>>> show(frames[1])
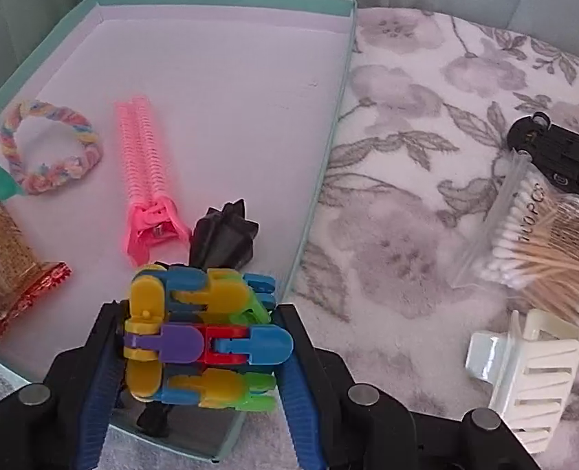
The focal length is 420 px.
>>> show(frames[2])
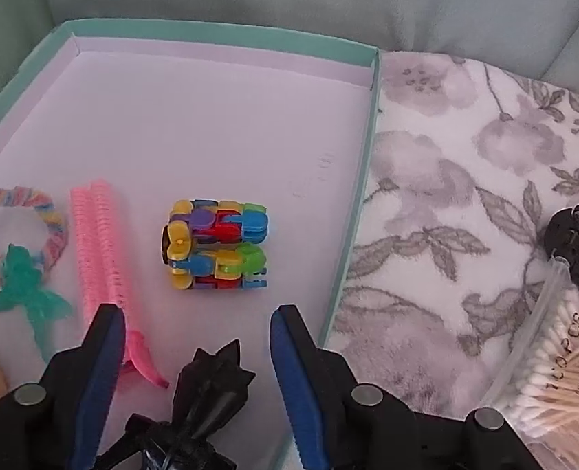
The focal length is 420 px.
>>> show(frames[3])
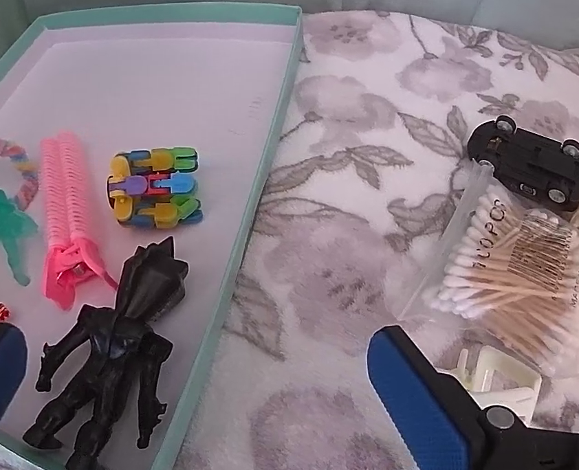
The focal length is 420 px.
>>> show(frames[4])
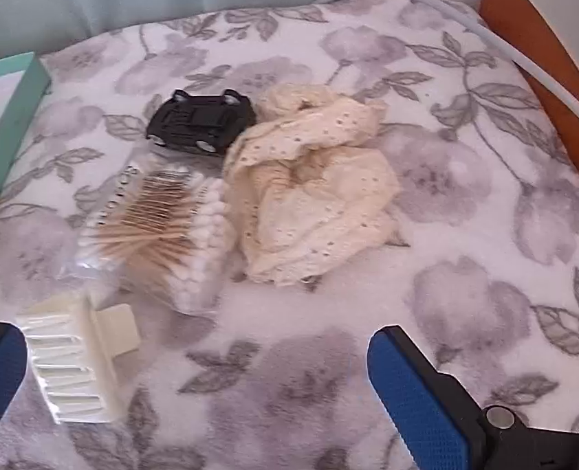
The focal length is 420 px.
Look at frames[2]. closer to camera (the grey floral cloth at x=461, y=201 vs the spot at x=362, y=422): the spot at x=362, y=422
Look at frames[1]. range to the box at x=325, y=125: 247 mm
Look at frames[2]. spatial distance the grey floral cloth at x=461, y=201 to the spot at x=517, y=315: 68 mm
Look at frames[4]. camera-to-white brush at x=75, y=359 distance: 139 mm
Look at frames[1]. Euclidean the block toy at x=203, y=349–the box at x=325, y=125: 183 mm
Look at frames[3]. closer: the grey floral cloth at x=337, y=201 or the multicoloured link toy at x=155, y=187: the multicoloured link toy
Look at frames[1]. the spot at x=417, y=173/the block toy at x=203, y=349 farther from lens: the spot at x=417, y=173
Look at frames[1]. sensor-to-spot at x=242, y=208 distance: 196 mm
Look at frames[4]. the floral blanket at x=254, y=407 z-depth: 168 mm
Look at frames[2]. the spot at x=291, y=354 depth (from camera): 97 mm
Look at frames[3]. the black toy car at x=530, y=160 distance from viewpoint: 198 mm
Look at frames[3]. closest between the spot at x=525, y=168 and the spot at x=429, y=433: the spot at x=429, y=433
